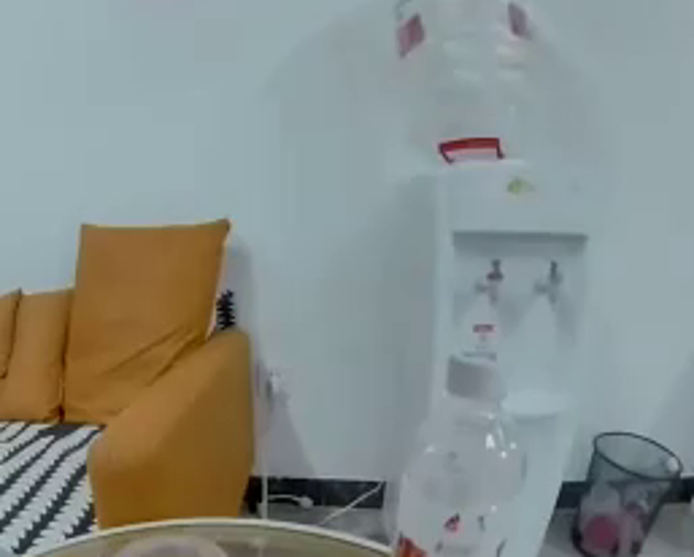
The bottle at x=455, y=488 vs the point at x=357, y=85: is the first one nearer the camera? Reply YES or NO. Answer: YES
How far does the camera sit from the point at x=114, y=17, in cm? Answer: 98.1 cm
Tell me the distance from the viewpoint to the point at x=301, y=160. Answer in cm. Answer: 105.8 cm
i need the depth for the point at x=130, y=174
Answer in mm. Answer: 1019 mm
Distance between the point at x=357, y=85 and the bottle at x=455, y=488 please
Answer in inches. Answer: 40.2 in
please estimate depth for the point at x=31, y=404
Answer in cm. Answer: 74.9 cm
